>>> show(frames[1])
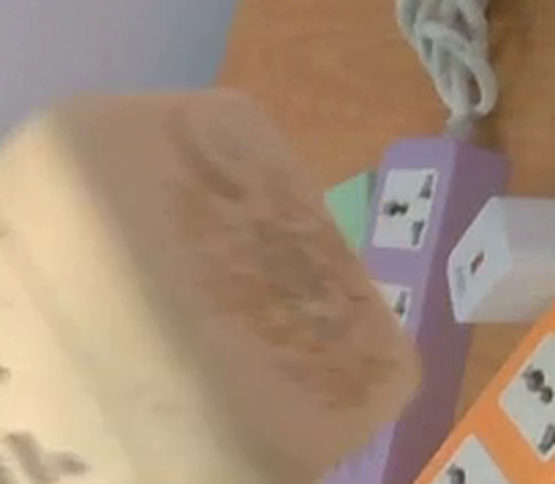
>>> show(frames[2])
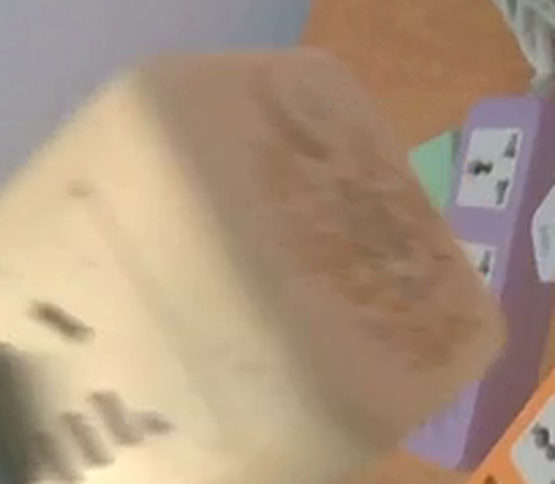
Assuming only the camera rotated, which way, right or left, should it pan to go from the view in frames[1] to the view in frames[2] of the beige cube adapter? left
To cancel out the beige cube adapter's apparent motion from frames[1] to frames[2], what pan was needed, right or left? right
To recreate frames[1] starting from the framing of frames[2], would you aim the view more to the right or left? right
